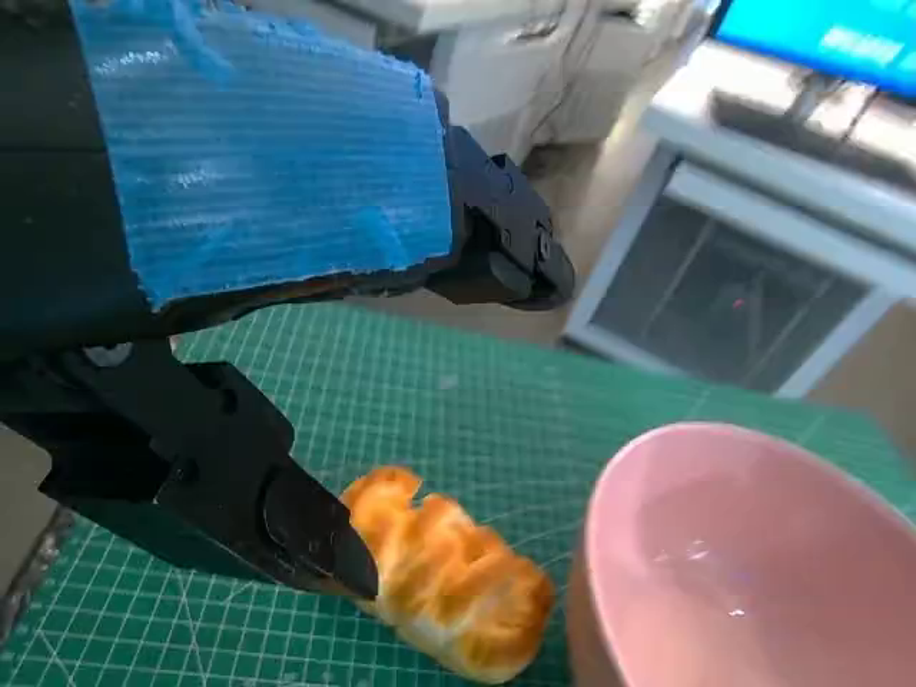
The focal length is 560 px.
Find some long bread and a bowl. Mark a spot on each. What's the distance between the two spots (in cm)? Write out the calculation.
Long bread: at (451, 590), depth ≈ 24.5 cm
Bowl: at (744, 560), depth ≈ 30.5 cm
Gap in the image plane ≈ 16.1 cm
Depth gap = 30.5 − 24.5 = 6.0 cm
Total distance = √(gap in the image plane² + depth gap²) = √(16.1² + 6.0²) = 17.2 cm
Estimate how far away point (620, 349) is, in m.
1.439
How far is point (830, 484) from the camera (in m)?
0.281
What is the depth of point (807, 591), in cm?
29.0
